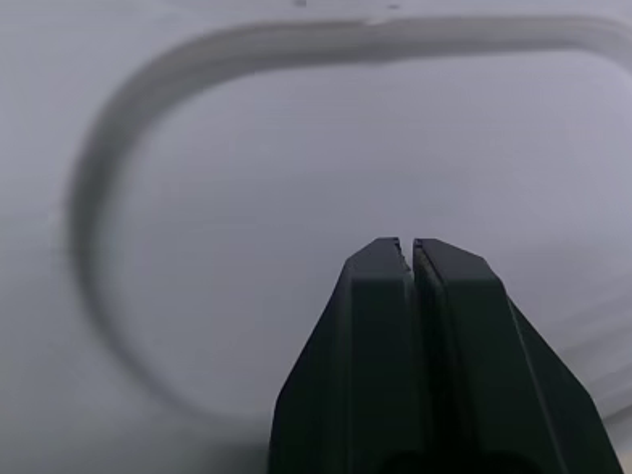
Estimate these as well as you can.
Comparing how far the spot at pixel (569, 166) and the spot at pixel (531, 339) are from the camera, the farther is the spot at pixel (569, 166).
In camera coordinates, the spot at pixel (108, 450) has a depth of 80 mm.
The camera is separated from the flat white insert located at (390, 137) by 108 mm.
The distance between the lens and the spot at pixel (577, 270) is 121 mm.
